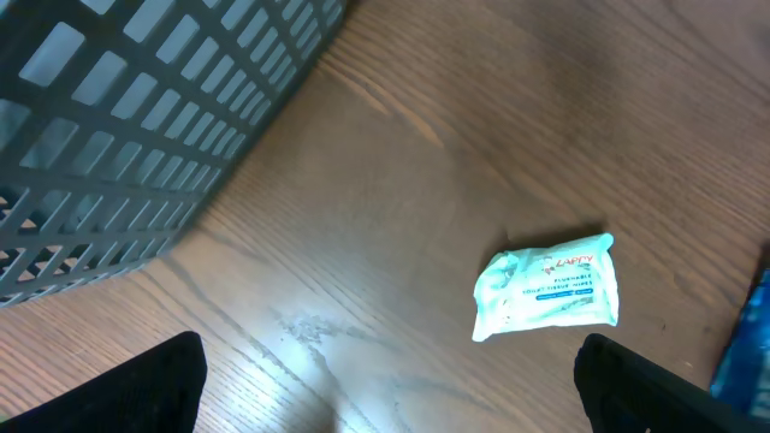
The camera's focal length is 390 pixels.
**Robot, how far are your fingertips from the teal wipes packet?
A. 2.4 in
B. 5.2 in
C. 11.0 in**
C.

